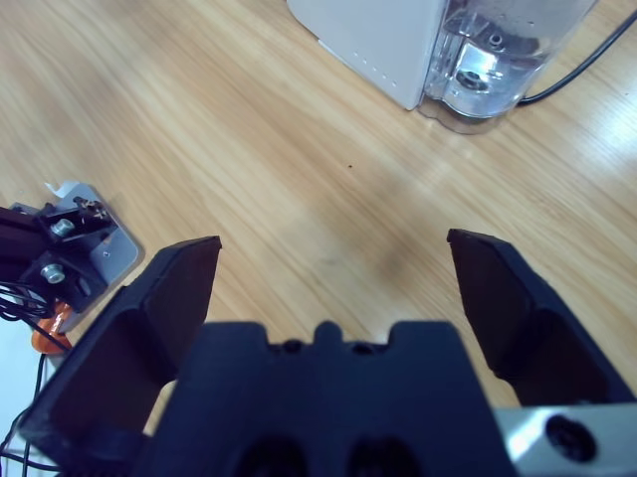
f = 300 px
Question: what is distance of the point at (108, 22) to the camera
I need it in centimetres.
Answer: Around 34.3cm

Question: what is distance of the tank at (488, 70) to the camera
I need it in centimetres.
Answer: Around 19.7cm

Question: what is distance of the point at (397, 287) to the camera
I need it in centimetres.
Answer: Around 24.9cm

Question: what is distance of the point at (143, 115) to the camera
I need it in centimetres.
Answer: Around 31.0cm

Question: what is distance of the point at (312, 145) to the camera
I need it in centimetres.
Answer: Around 28.2cm

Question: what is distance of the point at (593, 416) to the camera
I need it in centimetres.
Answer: Around 4.6cm

